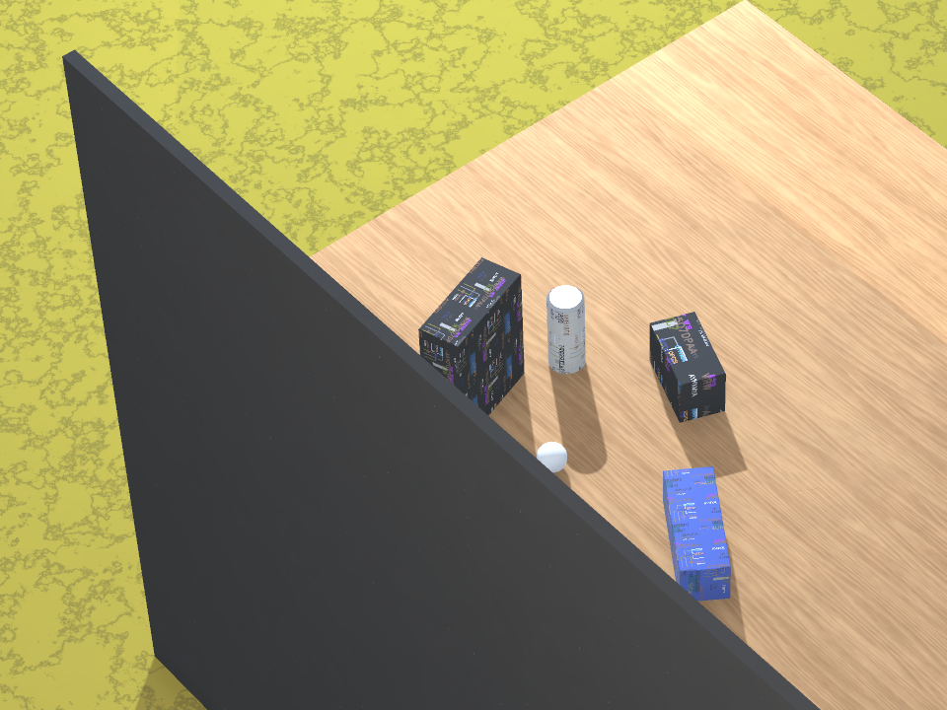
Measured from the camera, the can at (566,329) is 5.2 meters away.
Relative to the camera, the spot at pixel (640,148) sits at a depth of 5.6 meters.
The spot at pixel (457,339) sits 5.1 meters from the camera.
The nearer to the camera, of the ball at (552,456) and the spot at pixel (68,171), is the ball at (552,456).
